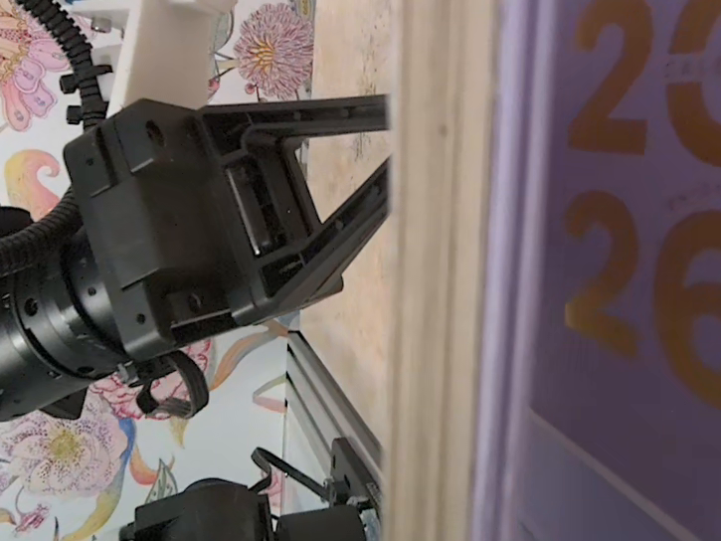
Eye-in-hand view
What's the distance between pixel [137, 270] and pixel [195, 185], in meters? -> 0.031 m.
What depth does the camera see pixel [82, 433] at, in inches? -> 28.1 in.
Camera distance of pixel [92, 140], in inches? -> 7.7 in.
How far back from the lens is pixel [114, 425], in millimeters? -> 721 mm.
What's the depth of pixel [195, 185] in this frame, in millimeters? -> 206 mm.
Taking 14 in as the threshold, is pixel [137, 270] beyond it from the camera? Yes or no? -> No.
